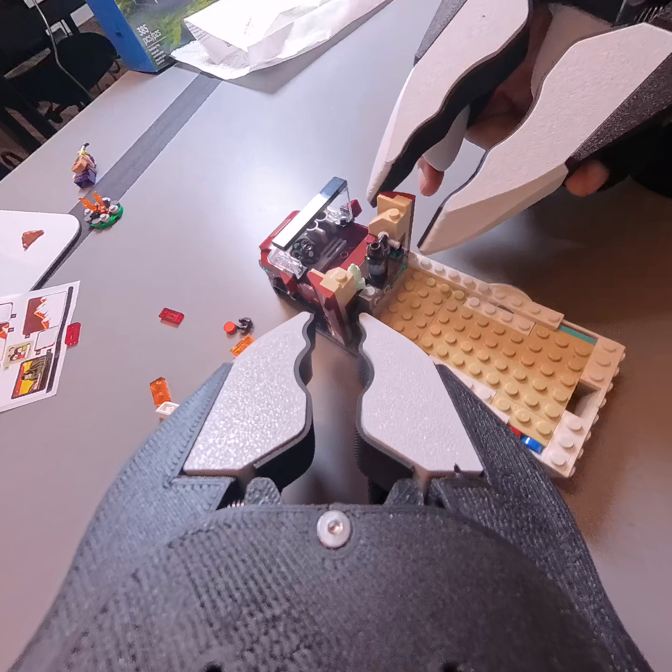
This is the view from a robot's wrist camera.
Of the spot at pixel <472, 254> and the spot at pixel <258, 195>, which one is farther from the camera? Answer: The spot at pixel <258, 195>
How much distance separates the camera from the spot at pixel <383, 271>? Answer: 0.133 m
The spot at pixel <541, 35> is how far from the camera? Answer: 0.120 m
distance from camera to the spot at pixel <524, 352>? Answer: 0.128 m
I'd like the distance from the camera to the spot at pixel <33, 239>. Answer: 0.256 m
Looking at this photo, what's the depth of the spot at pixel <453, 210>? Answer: 0.113 m
